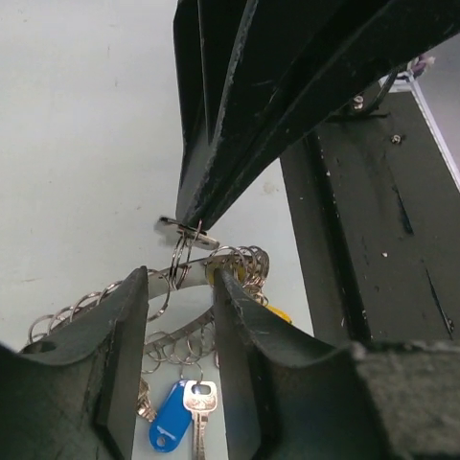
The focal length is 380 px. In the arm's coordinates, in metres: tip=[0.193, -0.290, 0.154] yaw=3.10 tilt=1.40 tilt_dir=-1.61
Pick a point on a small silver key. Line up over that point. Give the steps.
Small silver key: at (200, 400)
Spot straight below the gripper: (182, 354)
Gap right in the picture: about 0.012 m
Gap up in the picture: about -0.031 m
Picture right, in the arm's axes = (cos(yaw), sin(yaw)) = (cos(3.10), sin(3.10)) = (-0.999, 0.042)
Picture up, in the arm's axes = (-sin(yaw), cos(yaw)) = (-0.042, -0.999)
Move = gap right * picture right + gap up * picture up = 0.012 * (-0.999, 0.042) + (-0.031) * (-0.042, -0.999) = (-0.011, 0.031) m
New position = tip + move = (0.193, -0.290) + (-0.011, 0.031) = (0.182, -0.259) m
Distance to move = sqrt((-0.011)^2 + 0.031^2) = 0.033 m
Lined up already (within 0.02 m)? 0.033 >= 0.02, so no
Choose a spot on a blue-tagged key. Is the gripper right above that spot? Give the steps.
Blue-tagged key: at (168, 428)
Spot straight below the gripper: (182, 354)
Gap right in the picture: about -0.009 m
Gap up in the picture: about -0.049 m
Picture right, in the arm's axes = (cos(yaw), sin(yaw)) = (cos(3.10), sin(3.10)) = (-0.999, 0.042)
Picture up, in the arm's axes = (-sin(yaw), cos(yaw)) = (-0.042, -0.999)
Move = gap right * picture right + gap up * picture up = -0.009 * (-0.999, 0.042) + (-0.049) * (-0.042, -0.999) = (0.011, 0.049) m
New position = tip + move = (0.193, -0.290) + (0.011, 0.049) = (0.204, -0.241) m
Distance to move = sqrt(0.011^2 + 0.049^2) = 0.050 m
Lined up (within 0.02 m)? 0.050 >= 0.02, so no
